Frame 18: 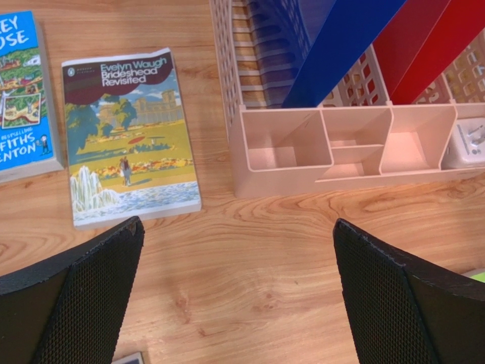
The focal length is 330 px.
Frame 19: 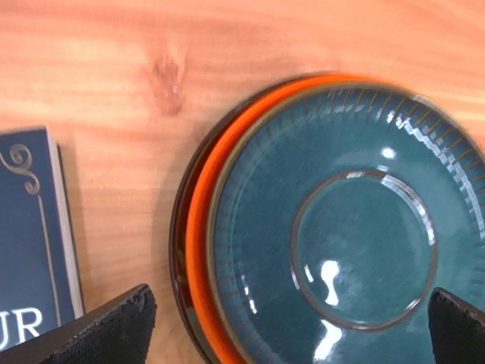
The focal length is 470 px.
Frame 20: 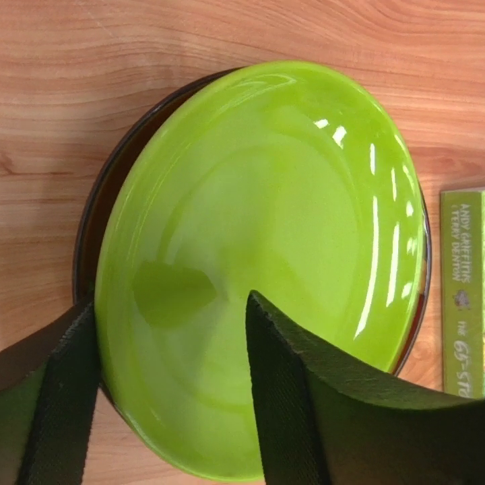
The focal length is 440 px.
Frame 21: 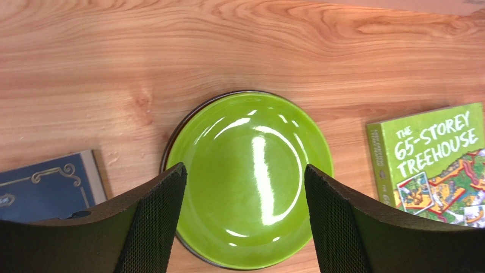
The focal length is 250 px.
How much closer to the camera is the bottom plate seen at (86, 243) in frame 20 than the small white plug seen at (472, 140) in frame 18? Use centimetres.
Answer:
22.4
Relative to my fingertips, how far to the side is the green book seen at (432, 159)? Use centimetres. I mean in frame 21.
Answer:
right: 20.1
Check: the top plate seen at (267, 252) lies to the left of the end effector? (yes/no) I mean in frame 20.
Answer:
no
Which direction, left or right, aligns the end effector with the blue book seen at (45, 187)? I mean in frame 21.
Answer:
left
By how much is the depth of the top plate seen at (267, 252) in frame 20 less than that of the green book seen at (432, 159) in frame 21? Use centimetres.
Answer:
9.9
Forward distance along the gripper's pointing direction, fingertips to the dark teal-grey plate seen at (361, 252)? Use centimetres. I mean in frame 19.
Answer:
4.6
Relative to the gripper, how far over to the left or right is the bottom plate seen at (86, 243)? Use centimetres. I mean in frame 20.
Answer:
left: 3.2
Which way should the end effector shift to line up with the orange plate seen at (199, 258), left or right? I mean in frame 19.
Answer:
left
